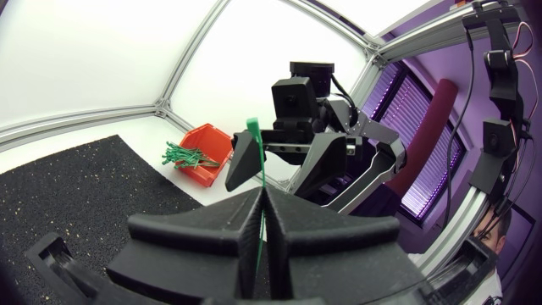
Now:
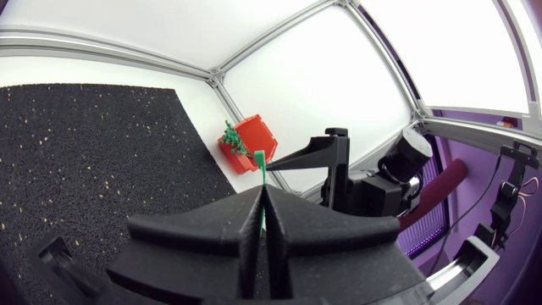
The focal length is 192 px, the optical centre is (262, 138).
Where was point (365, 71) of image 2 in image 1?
[296, 34]
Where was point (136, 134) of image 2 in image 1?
[86, 184]
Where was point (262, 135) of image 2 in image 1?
[220, 140]
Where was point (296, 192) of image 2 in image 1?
[284, 182]
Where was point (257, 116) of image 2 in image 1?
[208, 125]
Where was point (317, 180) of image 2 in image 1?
hidden
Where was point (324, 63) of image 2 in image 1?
[253, 45]
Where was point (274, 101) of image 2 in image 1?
[222, 104]
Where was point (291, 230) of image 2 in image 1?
on the gripper
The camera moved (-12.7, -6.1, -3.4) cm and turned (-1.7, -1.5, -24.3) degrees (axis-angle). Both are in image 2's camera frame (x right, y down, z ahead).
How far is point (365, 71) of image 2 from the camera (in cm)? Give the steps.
Same point in image 1: (296, 34)
Lens distortion: too large to triangulate
Estimated depth ≈ 74.5 cm
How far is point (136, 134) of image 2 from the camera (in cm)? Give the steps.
Same point in image 1: (86, 184)
Lens distortion: too large to triangulate
Estimated depth ≈ 30.4 cm
